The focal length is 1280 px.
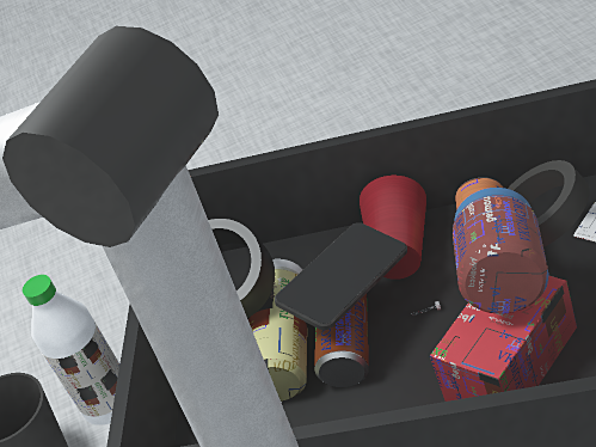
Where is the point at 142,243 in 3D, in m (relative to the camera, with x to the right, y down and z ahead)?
(-0.067, 0.009, 0.553)

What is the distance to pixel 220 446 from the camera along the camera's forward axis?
0.657 m

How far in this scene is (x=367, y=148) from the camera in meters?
1.373

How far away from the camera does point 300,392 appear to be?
1.290 m

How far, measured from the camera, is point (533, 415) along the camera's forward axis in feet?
3.494

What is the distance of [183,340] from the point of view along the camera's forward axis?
597mm

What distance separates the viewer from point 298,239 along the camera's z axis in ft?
4.784

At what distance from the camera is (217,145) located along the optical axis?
163.9 centimetres

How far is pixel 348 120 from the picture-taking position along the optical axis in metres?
1.596

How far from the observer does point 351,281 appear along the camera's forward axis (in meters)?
1.261

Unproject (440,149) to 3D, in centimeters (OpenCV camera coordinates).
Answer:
(15.2, -7.8, 137.3)

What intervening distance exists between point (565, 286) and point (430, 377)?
160mm

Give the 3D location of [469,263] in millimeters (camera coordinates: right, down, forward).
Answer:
(152, 35, 1134)
